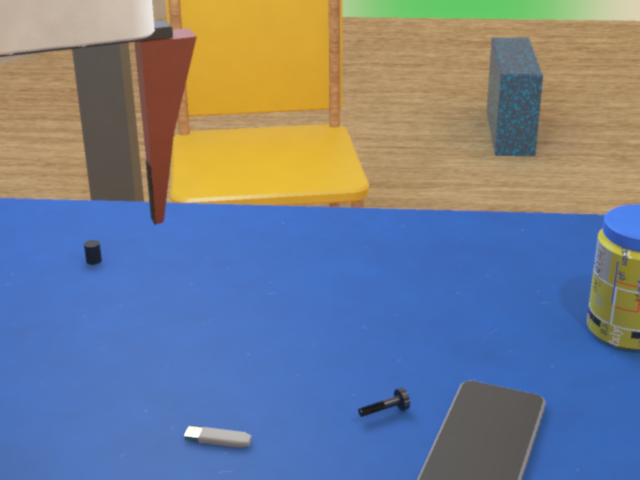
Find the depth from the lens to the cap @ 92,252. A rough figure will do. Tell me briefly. The scene depth at the cap @ 92,252 is 43 inches.
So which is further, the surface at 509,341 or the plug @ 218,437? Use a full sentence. Comparing the plug @ 218,437 and the surface at 509,341, the more distant object is the surface at 509,341.
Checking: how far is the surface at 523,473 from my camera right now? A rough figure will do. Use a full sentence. The estimated depth of the surface at 523,473 from the camera is 30 inches.
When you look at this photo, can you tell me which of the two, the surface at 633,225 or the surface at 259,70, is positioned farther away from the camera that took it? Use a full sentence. Looking at the surface at 633,225 and the surface at 259,70, the one further back is the surface at 259,70.
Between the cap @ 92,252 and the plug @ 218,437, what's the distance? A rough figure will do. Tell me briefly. From the cap @ 92,252 to the plug @ 218,437 it is 14 inches.
